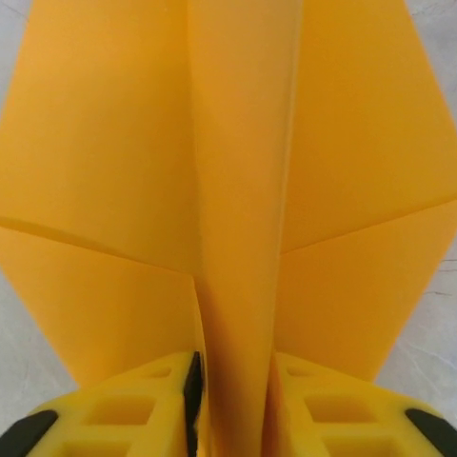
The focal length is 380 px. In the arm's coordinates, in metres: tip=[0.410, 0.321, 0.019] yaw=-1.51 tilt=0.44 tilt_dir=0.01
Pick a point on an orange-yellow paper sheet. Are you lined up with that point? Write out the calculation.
Orange-yellow paper sheet: at (249, 164)
Going straight down, the gripper lands at: (229, 371)
Gap right in the image ~ 0.005 m
Gap up in the image ~ 0.051 m
Image right, in the arm's axes = (cos(yaw), sin(yaw)) = (cos(-1.51), sin(-1.51)) = (0.061, -0.998)
Image up, in the arm's axes = (-sin(yaw), cos(yaw)) = (0.998, 0.061)
Move = gap right * image right + gap up * image up = 0.005 * (0.061, -0.998) + 0.051 * (0.998, 0.061) = (0.051, -0.002) m
New position = tip + move = (0.410, 0.321) + (0.051, -0.002) = (0.461, 0.319) m
Length of the move = sqrt(0.051**2 + (-0.002)**2) = 0.051 m
Lined up (within 0.02 m)? 0.051 >= 0.02, so no
